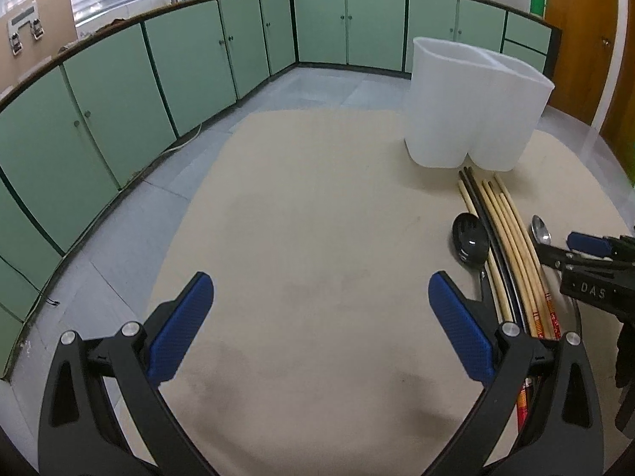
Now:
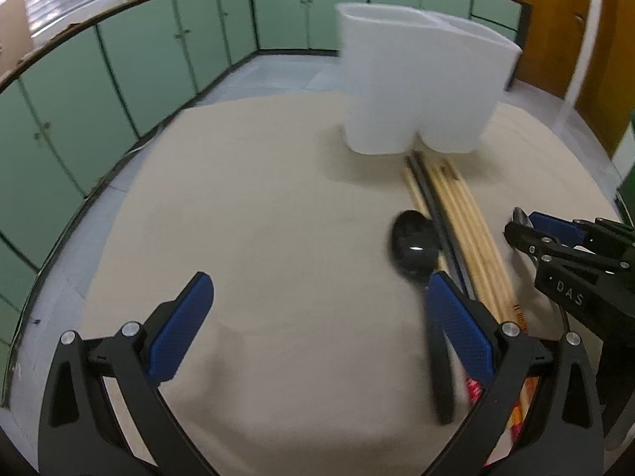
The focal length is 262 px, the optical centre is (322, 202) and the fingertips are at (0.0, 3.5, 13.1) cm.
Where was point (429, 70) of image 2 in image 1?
[487, 101]
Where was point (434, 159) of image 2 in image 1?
[482, 175]
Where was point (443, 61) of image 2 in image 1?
[498, 95]
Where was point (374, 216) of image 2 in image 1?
[439, 217]
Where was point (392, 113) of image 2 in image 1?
[453, 134]
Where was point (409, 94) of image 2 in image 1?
[469, 120]
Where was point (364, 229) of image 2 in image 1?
[430, 227]
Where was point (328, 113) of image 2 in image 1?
[389, 130]
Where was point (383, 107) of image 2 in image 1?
[447, 128]
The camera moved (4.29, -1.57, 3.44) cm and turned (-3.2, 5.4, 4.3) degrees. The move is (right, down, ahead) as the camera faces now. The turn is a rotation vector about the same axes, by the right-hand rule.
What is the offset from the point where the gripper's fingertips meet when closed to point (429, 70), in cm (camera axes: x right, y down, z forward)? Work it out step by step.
In image 1: (487, 101)
Lens distortion: too large to triangulate
Depth by eye ≈ 15.4 cm
Right of the camera ≈ 7.4 cm
Down from the camera ≈ -9.2 cm
Offset = (right, down, depth) - fingertips = (7.4, -9.2, 15.4) - (0.0, 3.5, 13.1) = (7.4, -12.7, 2.3) cm
Would the fingertips close on that exact spot? no
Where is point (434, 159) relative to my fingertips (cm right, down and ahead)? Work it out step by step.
In image 1: (482, 175)
Lens distortion: too large to triangulate
Depth by eye ≈ 22.5 cm
Right of the camera ≈ 10.3 cm
Down from the camera ≈ -4.0 cm
Offset = (right, down, depth) - fingertips = (10.3, -4.0, 22.5) - (0.0, 3.5, 13.1) = (10.3, -7.5, 9.4) cm
Would the fingertips close on that exact spot? no
